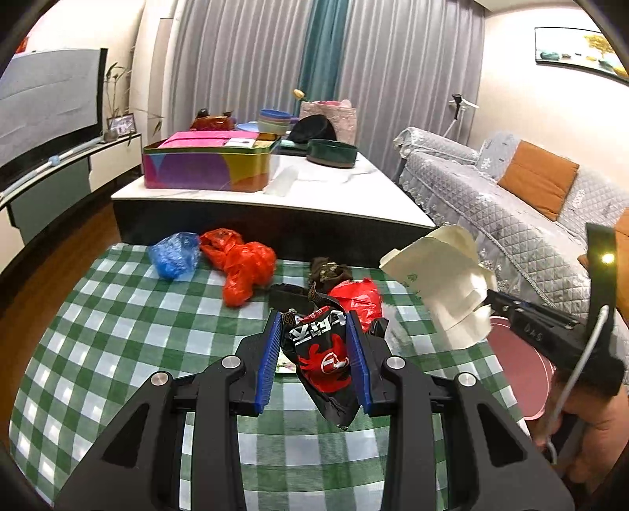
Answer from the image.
What's the 3D distance the point at (x=295, y=330) to the point at (x=308, y=64)? 217.2 centimetres
Which is at less depth: the point at (x=414, y=333) or the point at (x=350, y=241)? the point at (x=414, y=333)
Tell me the distance from the viewpoint to the point at (x=308, y=64). 154.9 centimetres
